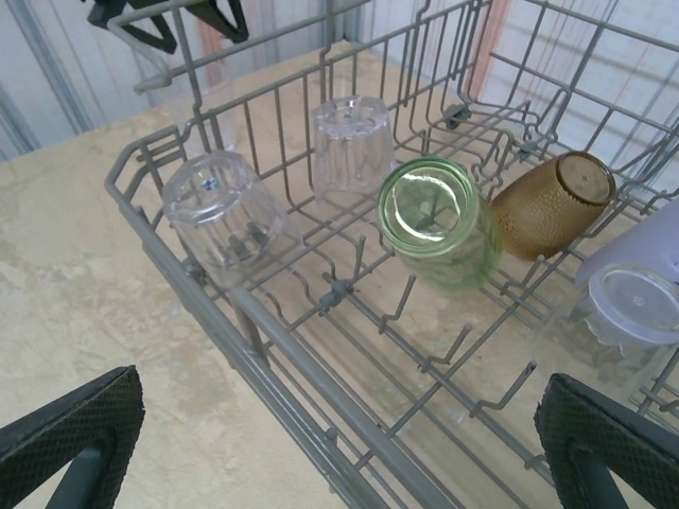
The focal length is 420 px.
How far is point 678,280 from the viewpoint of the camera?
0.263 metres

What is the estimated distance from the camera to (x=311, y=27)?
0.750 metres

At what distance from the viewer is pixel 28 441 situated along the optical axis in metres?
0.063

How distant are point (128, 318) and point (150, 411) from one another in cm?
9.3

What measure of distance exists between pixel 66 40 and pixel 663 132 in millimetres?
741

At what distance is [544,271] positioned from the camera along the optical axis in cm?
38.5

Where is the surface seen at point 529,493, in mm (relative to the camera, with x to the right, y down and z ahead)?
(133, 167, 286)

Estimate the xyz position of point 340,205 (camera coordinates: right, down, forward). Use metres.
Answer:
(0.003, -0.044, 0.390)

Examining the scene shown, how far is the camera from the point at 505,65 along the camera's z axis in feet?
1.921

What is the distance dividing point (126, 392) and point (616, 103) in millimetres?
600

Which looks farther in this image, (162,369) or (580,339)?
(162,369)

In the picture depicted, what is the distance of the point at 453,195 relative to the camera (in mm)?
244

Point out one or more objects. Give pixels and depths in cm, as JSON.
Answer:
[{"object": "tilted green cup", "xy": [435, 217], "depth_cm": 24.6}]

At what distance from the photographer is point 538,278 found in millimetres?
381

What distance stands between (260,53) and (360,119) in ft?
1.516

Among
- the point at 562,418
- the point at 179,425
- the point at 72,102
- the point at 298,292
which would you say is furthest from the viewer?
the point at 72,102

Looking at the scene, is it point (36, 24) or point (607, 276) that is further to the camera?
point (36, 24)

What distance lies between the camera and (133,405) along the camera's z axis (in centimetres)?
9.3
